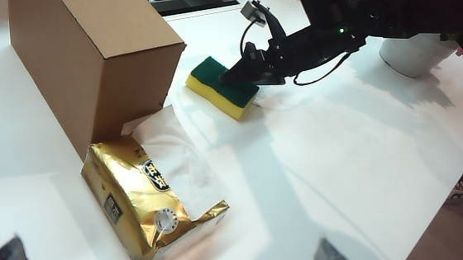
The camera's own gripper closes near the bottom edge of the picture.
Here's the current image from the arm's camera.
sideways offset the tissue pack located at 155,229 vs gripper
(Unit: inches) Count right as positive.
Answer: -1.6
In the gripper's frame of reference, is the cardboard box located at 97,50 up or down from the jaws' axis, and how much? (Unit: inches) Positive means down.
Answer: 1.6
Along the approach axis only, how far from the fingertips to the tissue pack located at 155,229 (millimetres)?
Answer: 188
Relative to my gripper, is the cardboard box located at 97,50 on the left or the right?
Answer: left
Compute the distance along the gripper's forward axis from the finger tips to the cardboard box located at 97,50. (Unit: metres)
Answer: 0.244
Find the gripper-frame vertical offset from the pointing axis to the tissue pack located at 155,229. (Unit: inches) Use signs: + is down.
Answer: 7.8
